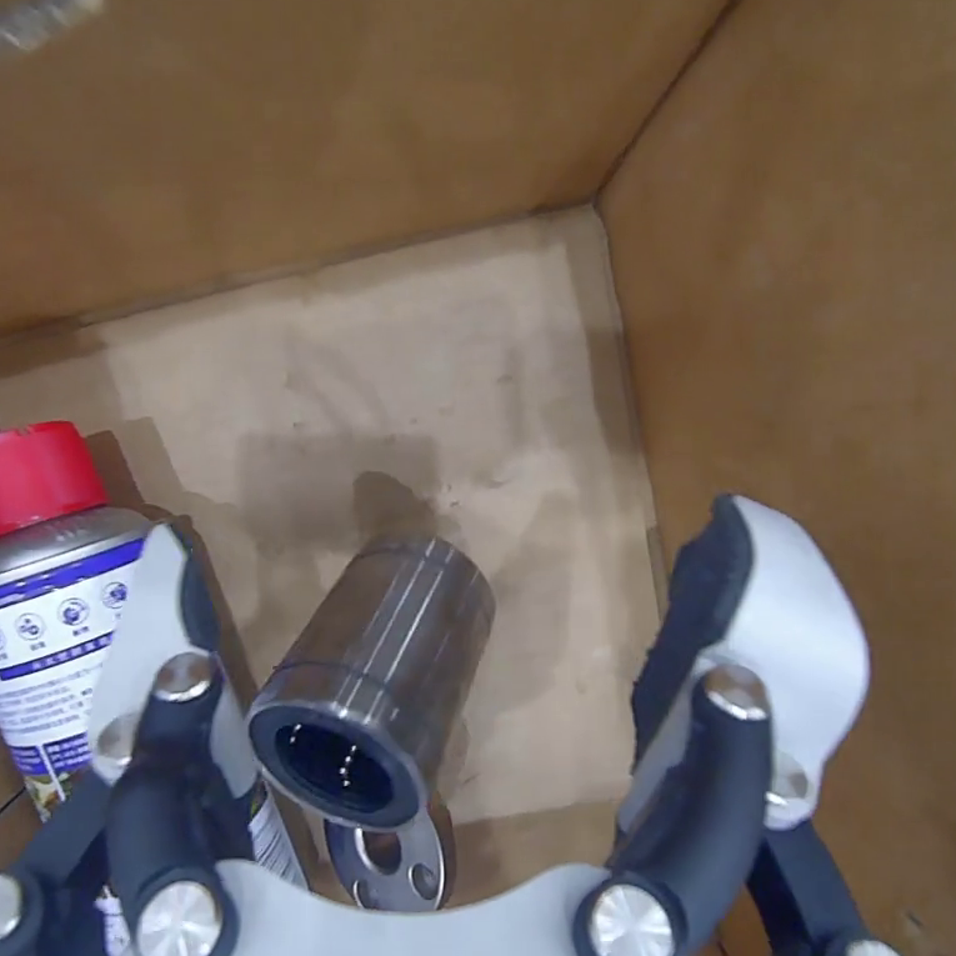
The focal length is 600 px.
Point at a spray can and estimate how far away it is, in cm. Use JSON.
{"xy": [38, 607], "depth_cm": 14.9}
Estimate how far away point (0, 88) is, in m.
0.08
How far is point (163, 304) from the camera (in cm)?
19.3
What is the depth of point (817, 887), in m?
0.07
